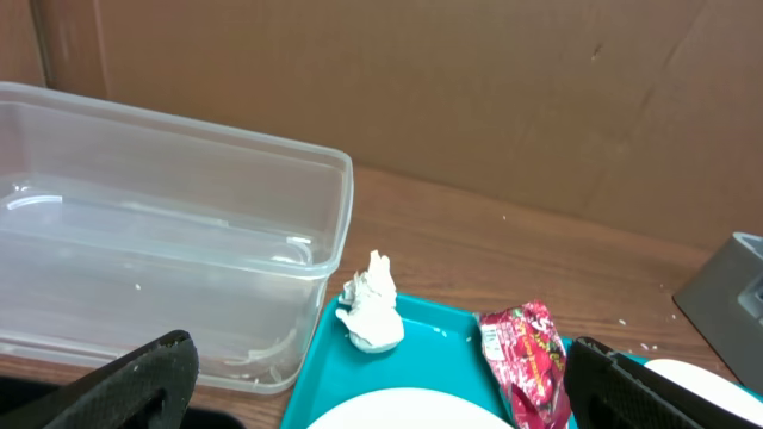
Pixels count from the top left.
If a wipe transition reveals the image starting from the right edge, is the gripper revealed after or before the red wrapper seen at 522,347?
after
On which side should I place a label so it stays clear of the red wrapper seen at 522,347, right or left?
left
